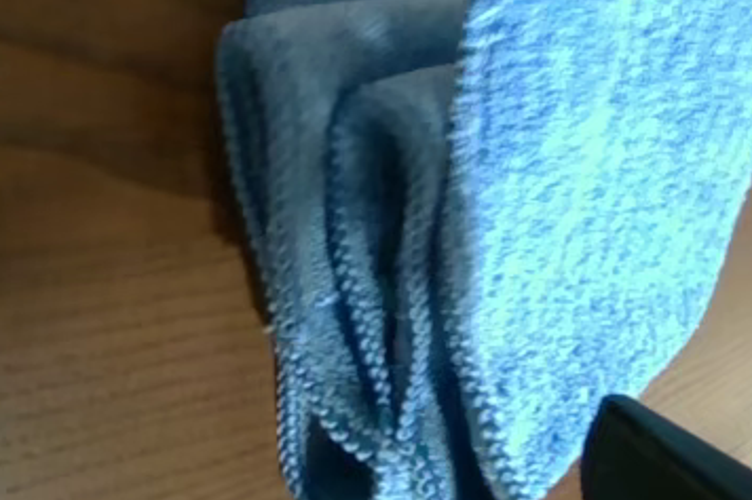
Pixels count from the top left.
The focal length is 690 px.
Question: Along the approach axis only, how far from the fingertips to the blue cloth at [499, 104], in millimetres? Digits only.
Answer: 34

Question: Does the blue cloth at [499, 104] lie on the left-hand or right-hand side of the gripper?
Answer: right

